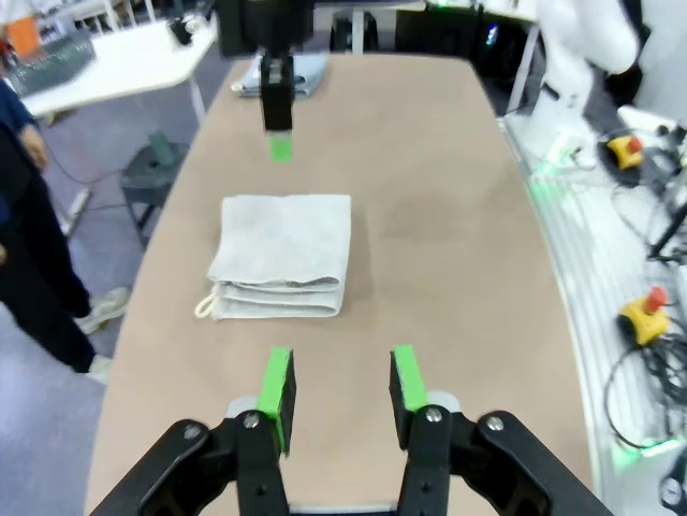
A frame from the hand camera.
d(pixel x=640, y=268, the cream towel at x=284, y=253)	74.2 centimetres
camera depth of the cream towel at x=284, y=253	52.4 centimetres
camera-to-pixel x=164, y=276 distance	51.2 centimetres
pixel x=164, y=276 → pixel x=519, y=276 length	49.4 centimetres
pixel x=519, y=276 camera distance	50.1 centimetres
